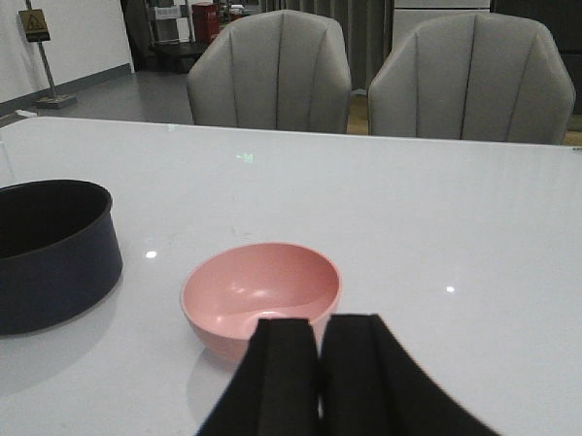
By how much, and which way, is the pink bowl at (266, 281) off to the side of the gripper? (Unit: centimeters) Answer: 4 centimeters left
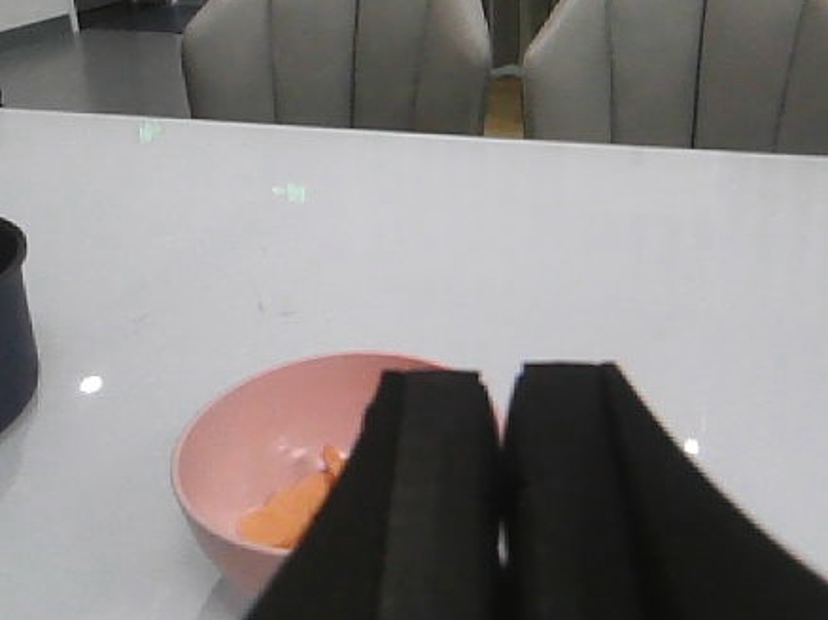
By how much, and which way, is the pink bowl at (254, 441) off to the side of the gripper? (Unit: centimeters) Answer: 11 centimeters left
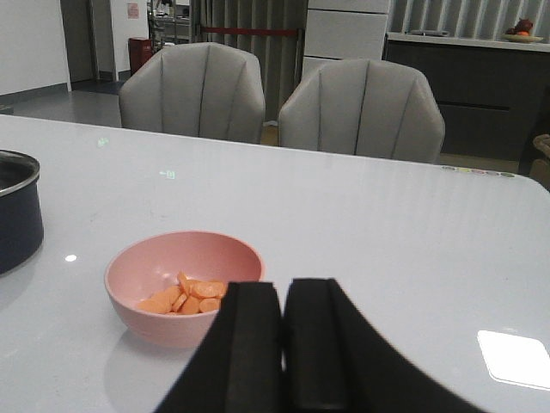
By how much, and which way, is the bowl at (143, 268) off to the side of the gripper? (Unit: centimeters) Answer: 13 centimeters left
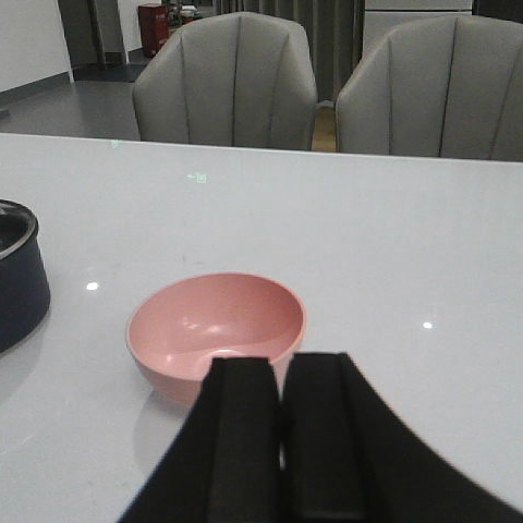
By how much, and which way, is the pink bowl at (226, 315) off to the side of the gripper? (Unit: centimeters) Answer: 4 centimeters left
